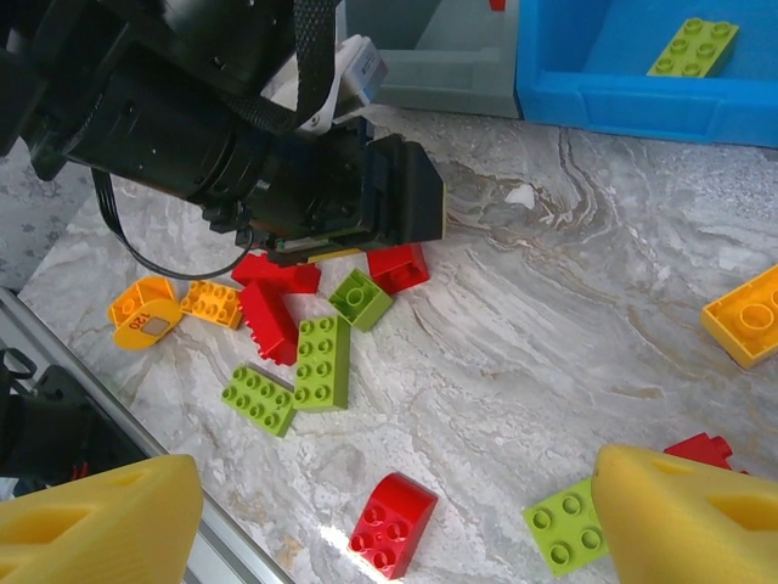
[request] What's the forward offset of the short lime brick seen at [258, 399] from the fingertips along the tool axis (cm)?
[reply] About 21.1 centimeters.
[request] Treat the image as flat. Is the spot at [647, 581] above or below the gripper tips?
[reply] Below.
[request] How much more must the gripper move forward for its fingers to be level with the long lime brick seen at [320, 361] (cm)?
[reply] About 20.0 centimeters.
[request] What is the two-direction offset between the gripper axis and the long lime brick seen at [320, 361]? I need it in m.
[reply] 0.048 meters left, 0.106 meters down.
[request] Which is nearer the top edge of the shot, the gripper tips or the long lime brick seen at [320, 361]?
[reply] The long lime brick seen at [320, 361].
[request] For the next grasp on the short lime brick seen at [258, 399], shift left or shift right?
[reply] Left.
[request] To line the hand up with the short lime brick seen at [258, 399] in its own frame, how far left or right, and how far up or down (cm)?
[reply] 9.7 centimeters left, 14.6 centimeters down.
